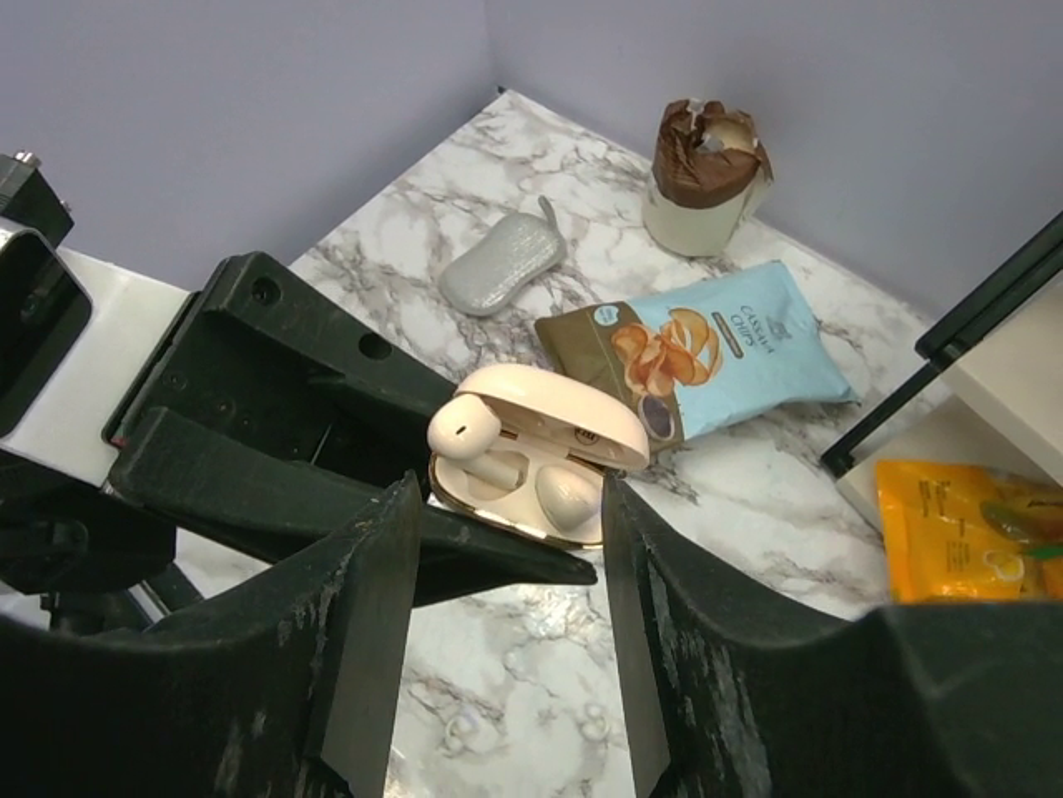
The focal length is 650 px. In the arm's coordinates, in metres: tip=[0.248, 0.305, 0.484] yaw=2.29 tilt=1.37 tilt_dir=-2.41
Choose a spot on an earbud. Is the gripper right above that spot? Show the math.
Earbud: pixel (462, 431)
Going straight down, the gripper lands at: (519, 525)
Offset right in the picture ≈ -0.012 m
Offset up in the picture ≈ 0.016 m
Picture right, in the arm's axes = (cos(yaw), sin(yaw)) = (cos(2.29), sin(2.29)) = (-0.659, 0.752)
Picture up, in the arm's axes = (-sin(yaw), cos(yaw)) = (-0.752, -0.659)
Move = offset right × picture right + offset up × picture up = -0.012 × (-0.659, 0.752) + 0.016 × (-0.752, -0.659) = (-0.004, -0.020) m
Goal = tip + move = (0.248, 0.305) + (-0.004, -0.020) = (0.244, 0.285) m
Length of the move = √((-0.004)² + (-0.020)²) = 0.02040 m
Lined up (within 0.02 m)? 0.02040 ≥ 0.02, so no
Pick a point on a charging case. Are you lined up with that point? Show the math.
Charging case: pixel (558, 423)
Going straight down, the gripper lands at: (519, 525)
Offset right in the picture ≈ 0.012 m
Offset up in the picture ≈ 0.020 m
Picture right, in the arm's axes = (cos(yaw), sin(yaw)) = (cos(2.29), sin(2.29)) = (-0.659, 0.752)
Picture up, in the arm's axes = (-sin(yaw), cos(yaw)) = (-0.752, -0.659)
Move = offset right × picture right + offset up × picture up = 0.012 × (-0.659, 0.752) + 0.020 × (-0.752, -0.659) = (-0.023, -0.004) m
Goal = tip + move = (0.248, 0.305) + (-0.023, -0.004) = (0.225, 0.301) m
Length of the move = √((-0.023)² + (-0.004)²) = 0.023 m
Lined up (within 0.02 m)? 0.023 ≥ 0.02, so no
